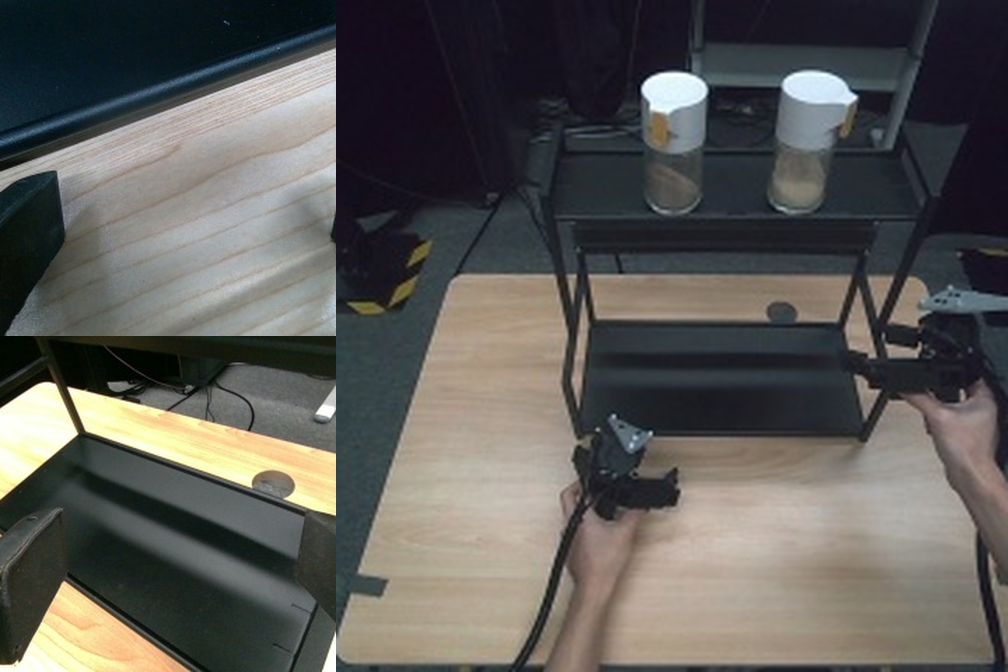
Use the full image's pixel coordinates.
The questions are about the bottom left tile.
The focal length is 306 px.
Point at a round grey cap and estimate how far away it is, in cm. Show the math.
Pixel: (273, 482)
Edges: (254, 476), (294, 489)
Size in pixels = √((294 − 254)² + (489 − 476)²) = 42 px
Actual size ≈ 4.6 cm
Distance from the camera = focal length × actual size / size in pixels = 306 × 4.6 / 42 = 33.5 cm
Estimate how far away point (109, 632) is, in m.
0.26
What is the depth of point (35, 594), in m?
0.08
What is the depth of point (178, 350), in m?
0.25
